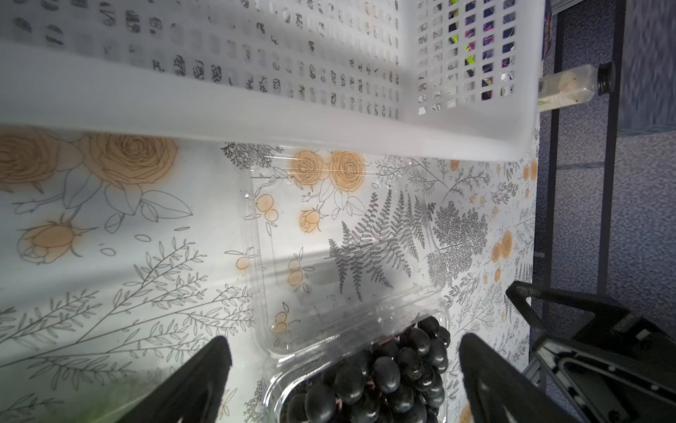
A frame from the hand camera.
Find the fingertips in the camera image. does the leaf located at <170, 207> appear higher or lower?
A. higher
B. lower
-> A
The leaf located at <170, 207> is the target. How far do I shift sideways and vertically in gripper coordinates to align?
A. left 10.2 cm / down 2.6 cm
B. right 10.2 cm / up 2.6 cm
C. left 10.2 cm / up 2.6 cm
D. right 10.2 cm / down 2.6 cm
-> C
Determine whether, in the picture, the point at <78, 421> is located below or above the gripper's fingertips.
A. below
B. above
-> A
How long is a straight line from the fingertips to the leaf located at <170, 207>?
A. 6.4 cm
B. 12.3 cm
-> B
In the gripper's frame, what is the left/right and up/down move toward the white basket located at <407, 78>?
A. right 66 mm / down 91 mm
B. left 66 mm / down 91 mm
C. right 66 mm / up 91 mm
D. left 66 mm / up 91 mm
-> C
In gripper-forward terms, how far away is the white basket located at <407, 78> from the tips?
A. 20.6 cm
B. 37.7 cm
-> A
